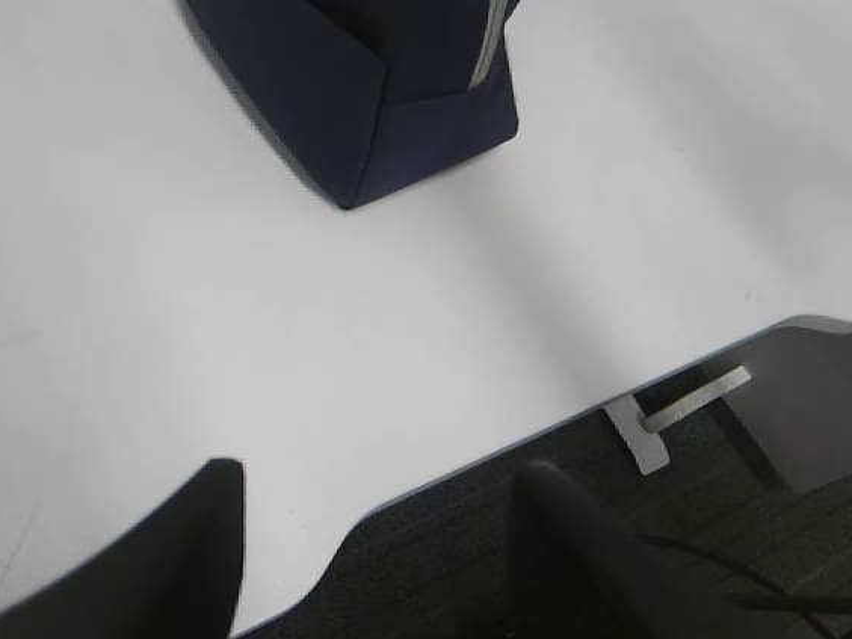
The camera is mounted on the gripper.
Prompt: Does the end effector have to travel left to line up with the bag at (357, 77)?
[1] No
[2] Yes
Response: 2

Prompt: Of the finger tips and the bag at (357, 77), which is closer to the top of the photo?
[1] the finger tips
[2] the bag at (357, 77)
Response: 2

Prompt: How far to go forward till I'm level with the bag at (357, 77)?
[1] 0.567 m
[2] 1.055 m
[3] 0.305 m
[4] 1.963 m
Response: 3

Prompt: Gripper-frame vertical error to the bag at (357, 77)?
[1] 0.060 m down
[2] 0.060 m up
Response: 2

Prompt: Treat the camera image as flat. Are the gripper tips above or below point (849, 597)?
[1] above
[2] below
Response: 1

